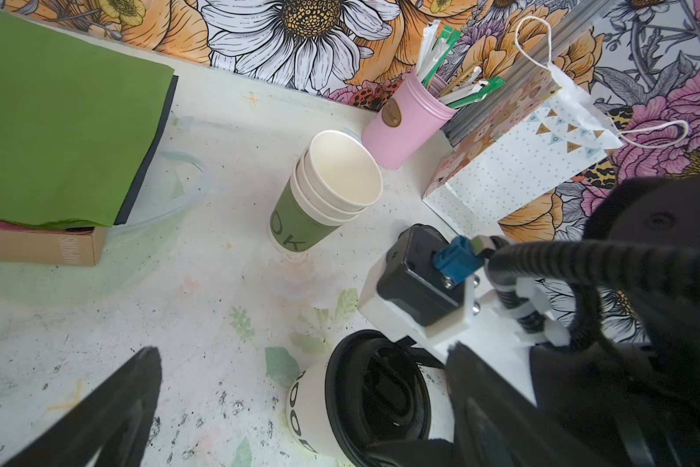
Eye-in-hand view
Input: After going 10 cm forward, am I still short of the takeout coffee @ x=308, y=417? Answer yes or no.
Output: No.
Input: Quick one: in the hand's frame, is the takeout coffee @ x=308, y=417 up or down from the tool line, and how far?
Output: Down 17.0 cm.
